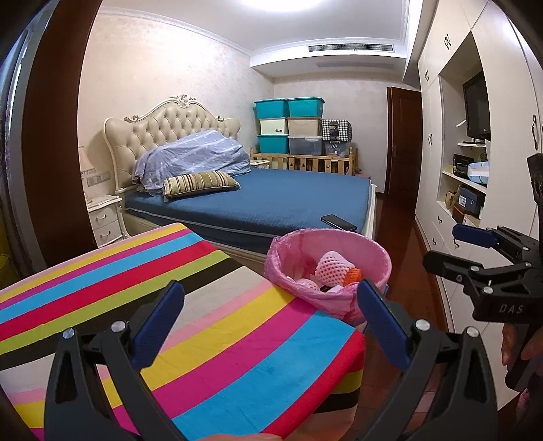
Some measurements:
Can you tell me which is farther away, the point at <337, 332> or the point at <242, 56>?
the point at <242, 56>
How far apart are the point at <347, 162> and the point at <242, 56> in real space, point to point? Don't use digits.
nine feet
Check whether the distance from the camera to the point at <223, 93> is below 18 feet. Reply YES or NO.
YES
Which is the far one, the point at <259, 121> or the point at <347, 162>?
the point at <259, 121>
